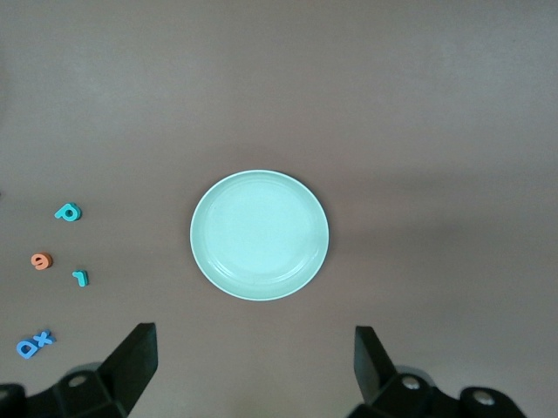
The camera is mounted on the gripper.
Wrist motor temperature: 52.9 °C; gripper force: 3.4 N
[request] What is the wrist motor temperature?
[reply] 52.9 °C
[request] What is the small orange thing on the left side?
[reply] A small orange letter or number shape
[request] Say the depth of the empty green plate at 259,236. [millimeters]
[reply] 503
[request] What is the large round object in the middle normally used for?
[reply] It is normally used for serving or holding food.
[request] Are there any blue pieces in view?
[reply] Yes, there are blue pieces at the lower left.
